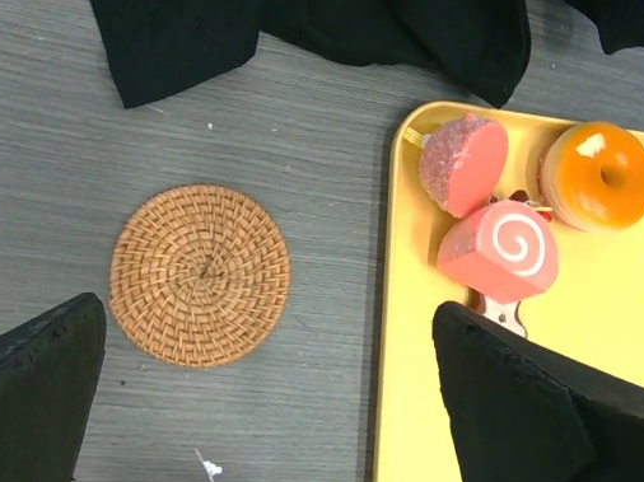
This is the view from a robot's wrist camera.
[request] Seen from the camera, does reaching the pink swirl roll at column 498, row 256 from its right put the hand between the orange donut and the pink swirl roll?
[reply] yes
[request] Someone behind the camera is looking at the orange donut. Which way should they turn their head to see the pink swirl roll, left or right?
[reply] left
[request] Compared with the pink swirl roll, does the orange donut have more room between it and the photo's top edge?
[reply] no
